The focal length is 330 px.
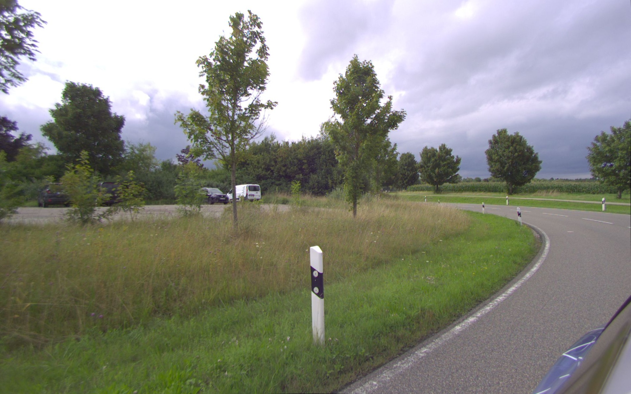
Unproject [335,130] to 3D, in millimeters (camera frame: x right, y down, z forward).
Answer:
(973, -2418, 12955)

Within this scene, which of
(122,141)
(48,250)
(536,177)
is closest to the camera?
(48,250)

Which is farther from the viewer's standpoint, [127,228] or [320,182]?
[320,182]

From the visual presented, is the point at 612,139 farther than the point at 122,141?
Yes

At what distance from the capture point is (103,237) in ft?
26.8

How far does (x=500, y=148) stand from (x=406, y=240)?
171 feet

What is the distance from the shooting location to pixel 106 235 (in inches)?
354

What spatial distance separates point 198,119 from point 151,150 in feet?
108

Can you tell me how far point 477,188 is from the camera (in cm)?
7369

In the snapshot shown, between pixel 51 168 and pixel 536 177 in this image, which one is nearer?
pixel 51 168

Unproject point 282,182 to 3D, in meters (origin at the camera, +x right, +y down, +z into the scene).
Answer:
(-3.33, -1.25, 38.21)

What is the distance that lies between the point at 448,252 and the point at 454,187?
251 ft

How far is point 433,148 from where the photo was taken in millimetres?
68698

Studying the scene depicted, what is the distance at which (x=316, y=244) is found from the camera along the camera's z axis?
8.91m

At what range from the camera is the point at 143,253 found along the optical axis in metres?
7.36

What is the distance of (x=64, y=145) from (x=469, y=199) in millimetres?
53705

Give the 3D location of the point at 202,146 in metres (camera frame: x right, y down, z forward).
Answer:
(-2.96, -1.24, 8.92)

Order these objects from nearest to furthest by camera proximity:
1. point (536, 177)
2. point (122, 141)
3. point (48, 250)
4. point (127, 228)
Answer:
point (48, 250), point (127, 228), point (122, 141), point (536, 177)

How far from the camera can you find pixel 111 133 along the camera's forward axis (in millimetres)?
31937

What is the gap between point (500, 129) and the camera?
2138 inches

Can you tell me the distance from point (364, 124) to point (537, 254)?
702cm

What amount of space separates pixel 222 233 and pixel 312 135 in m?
32.0

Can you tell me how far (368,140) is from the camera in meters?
12.8
